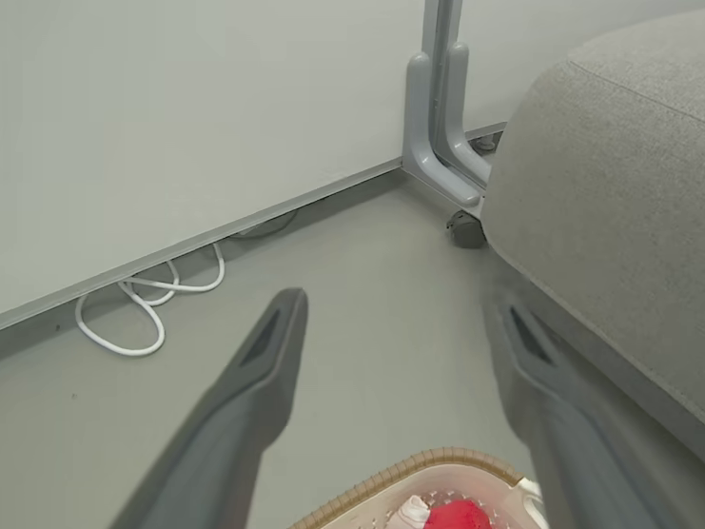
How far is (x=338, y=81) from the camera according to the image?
607 mm

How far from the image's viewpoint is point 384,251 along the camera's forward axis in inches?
27.87

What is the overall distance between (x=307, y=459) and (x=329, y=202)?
43.7 cm

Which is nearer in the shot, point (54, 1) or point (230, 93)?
point (54, 1)

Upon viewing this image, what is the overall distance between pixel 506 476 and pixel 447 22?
59.9 centimetres

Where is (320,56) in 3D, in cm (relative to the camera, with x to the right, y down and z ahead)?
(-3.8, -25.4, 57.2)

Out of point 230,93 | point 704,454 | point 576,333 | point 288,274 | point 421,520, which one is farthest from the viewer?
point 288,274

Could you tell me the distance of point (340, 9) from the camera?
0.55 metres

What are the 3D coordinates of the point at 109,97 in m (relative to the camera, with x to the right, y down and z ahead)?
(-0.237, -0.164, 0.478)

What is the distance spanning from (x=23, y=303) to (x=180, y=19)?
357mm

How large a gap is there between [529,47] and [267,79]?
479 mm

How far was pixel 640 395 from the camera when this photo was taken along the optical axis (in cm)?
42.9

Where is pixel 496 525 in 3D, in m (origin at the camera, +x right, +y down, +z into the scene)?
(0.110, 0.201, 0.339)

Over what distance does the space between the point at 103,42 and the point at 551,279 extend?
49.2cm

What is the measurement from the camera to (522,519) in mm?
314

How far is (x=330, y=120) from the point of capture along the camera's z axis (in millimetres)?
636

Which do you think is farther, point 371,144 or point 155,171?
point 371,144

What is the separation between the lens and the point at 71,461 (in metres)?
0.50

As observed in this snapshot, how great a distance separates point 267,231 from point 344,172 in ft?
0.51

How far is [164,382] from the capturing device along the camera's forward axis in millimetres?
565

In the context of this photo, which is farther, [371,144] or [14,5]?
[371,144]

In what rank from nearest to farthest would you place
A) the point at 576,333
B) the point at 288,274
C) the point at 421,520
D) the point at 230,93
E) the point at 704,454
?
the point at 421,520
the point at 704,454
the point at 576,333
the point at 230,93
the point at 288,274

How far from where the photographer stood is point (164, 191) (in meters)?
0.57
